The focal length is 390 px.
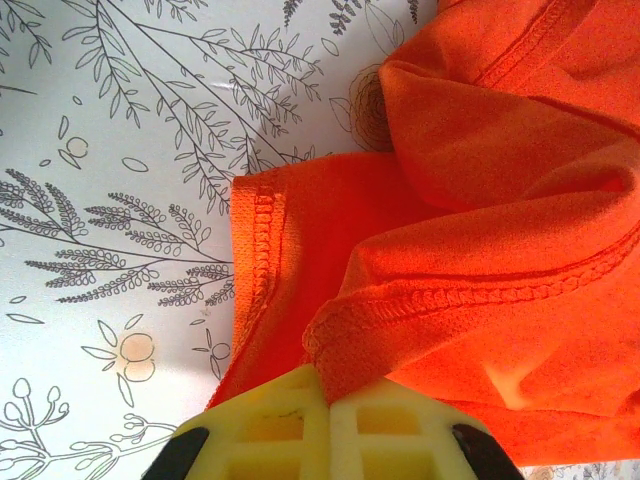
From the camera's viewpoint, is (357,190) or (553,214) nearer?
(553,214)

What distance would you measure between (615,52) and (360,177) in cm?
15.0

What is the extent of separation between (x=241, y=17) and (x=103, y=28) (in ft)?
0.151

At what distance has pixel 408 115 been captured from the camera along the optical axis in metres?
0.148

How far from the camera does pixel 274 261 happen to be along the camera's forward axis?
0.457 ft

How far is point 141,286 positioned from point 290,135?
0.256 ft

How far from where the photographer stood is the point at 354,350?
0.258ft

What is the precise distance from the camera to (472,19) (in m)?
0.160

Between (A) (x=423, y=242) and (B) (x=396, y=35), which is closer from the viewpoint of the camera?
(A) (x=423, y=242)

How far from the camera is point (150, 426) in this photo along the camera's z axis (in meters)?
0.136

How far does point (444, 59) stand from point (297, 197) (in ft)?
0.284

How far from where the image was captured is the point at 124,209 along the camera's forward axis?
0.126 meters

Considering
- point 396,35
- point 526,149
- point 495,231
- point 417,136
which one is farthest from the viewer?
point 396,35

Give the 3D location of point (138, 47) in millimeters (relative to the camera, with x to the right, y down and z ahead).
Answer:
(-59, -62, 124)

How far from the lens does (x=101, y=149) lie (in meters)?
0.121

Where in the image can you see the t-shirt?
[480,200]

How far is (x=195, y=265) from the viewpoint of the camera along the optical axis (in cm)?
13.9

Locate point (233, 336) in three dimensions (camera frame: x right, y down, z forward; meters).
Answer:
(-0.033, 0.036, 0.145)
